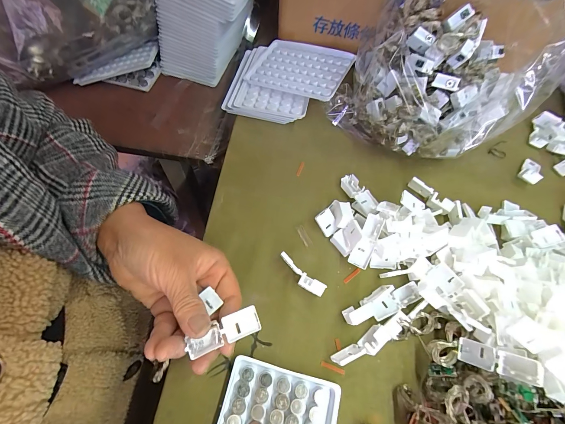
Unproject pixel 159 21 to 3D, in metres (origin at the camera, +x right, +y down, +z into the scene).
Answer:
(-0.172, -0.267, 0.389)

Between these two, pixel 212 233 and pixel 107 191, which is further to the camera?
pixel 212 233

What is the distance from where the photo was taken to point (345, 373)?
249 millimetres

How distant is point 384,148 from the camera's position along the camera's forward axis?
1.139ft

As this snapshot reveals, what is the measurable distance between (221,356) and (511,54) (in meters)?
0.444

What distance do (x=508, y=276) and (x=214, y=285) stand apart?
0.874 ft

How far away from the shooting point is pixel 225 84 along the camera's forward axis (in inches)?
17.99

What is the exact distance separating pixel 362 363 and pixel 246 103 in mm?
324

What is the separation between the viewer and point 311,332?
264mm

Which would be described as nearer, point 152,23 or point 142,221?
point 142,221

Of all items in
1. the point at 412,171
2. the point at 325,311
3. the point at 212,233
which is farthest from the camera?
the point at 412,171

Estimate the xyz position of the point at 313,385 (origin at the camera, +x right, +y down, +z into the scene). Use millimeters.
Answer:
(27, 151, 242)

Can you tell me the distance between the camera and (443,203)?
0.316 meters

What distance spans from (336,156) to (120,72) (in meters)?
0.342

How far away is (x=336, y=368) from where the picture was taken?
0.251 m

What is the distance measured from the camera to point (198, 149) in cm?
39.7

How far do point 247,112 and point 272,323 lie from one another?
261 millimetres

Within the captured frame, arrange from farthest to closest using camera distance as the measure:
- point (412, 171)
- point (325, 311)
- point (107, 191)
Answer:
point (412, 171)
point (325, 311)
point (107, 191)

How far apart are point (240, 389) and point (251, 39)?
0.473m

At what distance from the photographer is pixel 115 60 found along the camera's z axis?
43.0 cm

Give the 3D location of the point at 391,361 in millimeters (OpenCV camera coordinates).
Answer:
(101, 138, 257)

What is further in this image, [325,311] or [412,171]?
[412,171]

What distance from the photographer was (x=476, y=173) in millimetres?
356
